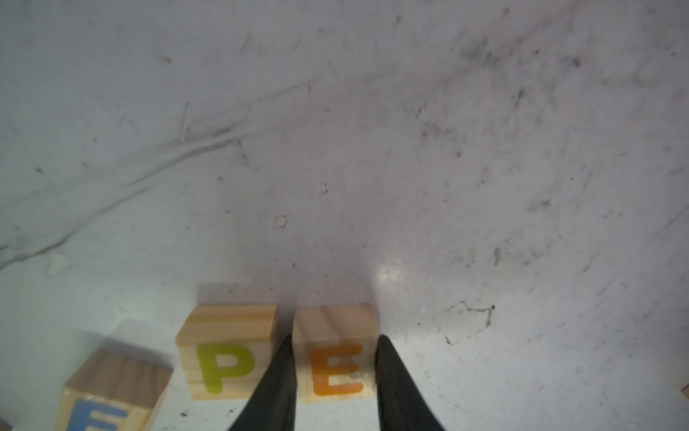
If a vertical crop line were drawn between the cube at (113, 391) and the block at (333, 333), which side, left or right, should you keep to retain the block at (333, 333)? right
When the wrist drifts right in the image from above the cube at (113, 391), is it going away from or toward the block at (333, 333)? toward
